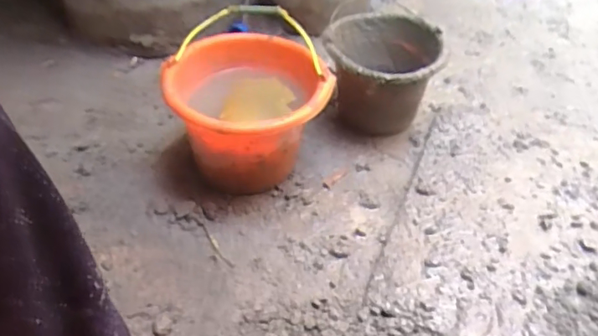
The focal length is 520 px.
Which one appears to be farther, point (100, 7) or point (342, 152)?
point (100, 7)

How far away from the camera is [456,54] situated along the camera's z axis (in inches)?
49.17

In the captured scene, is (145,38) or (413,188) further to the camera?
(145,38)

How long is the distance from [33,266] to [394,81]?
2.216 ft

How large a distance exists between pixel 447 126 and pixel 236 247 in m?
0.493

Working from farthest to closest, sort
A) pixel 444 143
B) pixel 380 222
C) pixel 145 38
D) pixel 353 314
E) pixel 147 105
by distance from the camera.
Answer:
1. pixel 145 38
2. pixel 147 105
3. pixel 444 143
4. pixel 380 222
5. pixel 353 314

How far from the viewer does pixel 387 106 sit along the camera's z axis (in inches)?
39.18

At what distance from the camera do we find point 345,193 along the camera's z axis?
93.2cm

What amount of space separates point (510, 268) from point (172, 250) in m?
0.500

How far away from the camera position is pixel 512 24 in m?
1.374

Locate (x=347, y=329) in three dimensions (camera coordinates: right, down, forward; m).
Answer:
(0.064, 0.219, 0.712)

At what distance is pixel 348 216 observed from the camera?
88.9cm

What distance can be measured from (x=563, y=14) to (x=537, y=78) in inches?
12.85

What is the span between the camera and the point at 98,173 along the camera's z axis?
3.192 ft

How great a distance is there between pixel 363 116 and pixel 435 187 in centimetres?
21.8

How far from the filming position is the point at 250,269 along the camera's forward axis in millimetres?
774

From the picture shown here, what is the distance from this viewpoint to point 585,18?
1375 mm

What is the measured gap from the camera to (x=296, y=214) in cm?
89.2

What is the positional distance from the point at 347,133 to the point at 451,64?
335mm

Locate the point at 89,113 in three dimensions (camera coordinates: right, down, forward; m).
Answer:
(-0.476, -0.124, 1.146)

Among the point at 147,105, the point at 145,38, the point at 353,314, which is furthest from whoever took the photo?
the point at 145,38

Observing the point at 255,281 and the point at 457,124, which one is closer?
the point at 255,281

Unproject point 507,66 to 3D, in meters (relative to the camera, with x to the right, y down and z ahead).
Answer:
(0.472, -0.231, 1.230)
